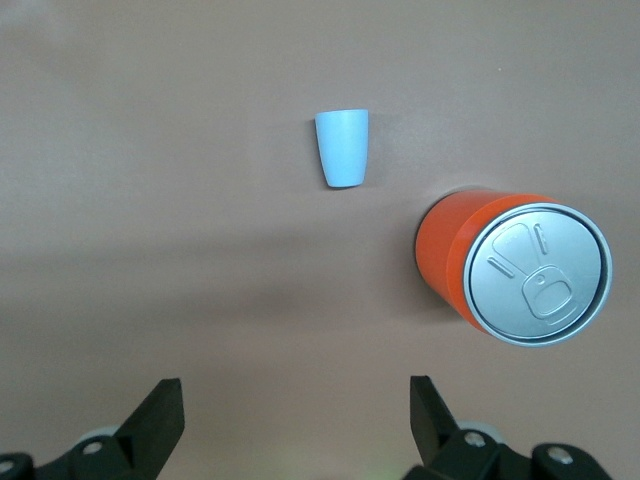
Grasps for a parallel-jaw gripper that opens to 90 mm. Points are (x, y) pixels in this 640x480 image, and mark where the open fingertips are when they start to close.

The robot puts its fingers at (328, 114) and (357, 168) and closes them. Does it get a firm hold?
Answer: No

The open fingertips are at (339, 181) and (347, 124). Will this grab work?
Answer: No

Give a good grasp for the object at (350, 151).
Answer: [[312, 152], [373, 148]]

